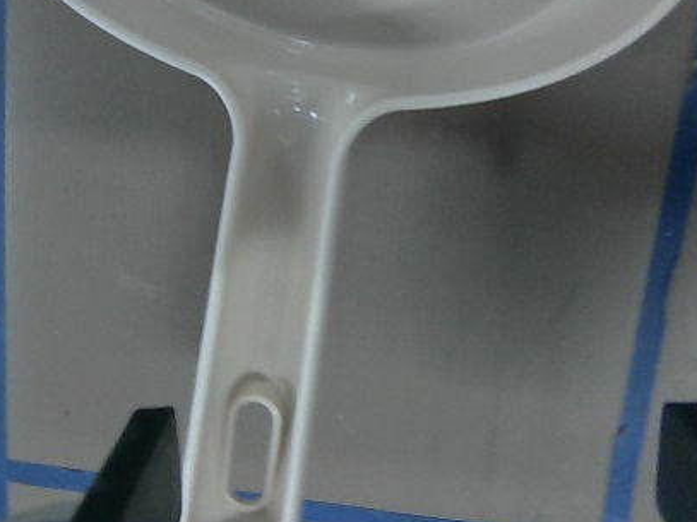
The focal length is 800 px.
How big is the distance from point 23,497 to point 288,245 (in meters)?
0.168

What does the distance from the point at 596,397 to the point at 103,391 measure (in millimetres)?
182

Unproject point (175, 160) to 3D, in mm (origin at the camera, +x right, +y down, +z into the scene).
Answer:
(-60, -35, 278)

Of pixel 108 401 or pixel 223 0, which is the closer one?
pixel 223 0

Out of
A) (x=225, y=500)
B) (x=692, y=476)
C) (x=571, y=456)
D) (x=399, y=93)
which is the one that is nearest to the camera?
(x=692, y=476)

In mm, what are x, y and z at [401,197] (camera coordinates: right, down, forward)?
(18, -22, 277)

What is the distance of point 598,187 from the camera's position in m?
0.271

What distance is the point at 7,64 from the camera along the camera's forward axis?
10.71 inches

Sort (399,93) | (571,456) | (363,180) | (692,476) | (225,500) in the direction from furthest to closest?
1. (571,456)
2. (363,180)
3. (399,93)
4. (225,500)
5. (692,476)

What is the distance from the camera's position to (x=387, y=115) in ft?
0.881

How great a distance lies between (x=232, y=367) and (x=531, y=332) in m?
0.117

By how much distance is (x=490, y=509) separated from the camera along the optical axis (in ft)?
1.009

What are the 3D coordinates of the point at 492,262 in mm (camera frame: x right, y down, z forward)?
(50, 1, 281)

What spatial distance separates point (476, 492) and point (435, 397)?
0.041 meters

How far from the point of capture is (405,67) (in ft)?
0.828

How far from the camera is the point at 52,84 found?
0.896ft

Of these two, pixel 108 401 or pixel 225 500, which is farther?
pixel 108 401

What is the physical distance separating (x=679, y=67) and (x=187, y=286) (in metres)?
0.184

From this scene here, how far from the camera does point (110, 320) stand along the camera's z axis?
0.971ft

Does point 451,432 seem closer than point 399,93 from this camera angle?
No

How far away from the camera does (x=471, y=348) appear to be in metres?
0.290

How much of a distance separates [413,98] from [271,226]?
0.191ft

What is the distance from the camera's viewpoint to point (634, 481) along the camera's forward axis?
30.1 centimetres
